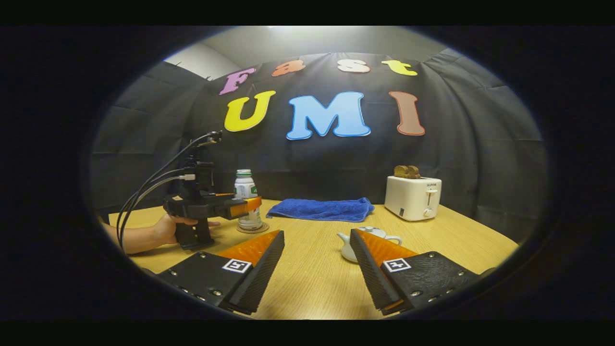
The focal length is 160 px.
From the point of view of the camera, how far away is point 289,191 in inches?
28.05

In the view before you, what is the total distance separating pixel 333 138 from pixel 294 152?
180 mm

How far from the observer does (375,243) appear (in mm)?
109

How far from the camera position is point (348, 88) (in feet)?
1.839

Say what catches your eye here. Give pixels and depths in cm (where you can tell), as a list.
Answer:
- table [312, 283]: 18.9 cm
- toaster [412, 197]: 36.8 cm
- teapot [346, 245]
- bottle [245, 192]: 36.0 cm
- coaster [252, 229]: 38.4 cm
- towel [321, 210]: 50.3 cm

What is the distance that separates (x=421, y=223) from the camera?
35.5 centimetres

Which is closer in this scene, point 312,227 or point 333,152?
point 312,227

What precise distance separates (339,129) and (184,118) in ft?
3.146

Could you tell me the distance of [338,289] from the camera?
0.561ft

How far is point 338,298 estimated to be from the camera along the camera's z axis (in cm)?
15.1

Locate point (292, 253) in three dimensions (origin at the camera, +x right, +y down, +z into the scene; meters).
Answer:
(-0.022, 0.142, 0.280)

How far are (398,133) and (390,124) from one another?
0.055 m

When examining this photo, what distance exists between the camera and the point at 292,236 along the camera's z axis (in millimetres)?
363

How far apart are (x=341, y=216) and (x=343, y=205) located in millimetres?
54

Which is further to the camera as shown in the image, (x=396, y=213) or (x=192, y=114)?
(x=192, y=114)

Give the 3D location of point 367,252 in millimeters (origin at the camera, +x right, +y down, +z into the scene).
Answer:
(45, 51, 97)

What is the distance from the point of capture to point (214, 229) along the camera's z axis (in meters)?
0.370
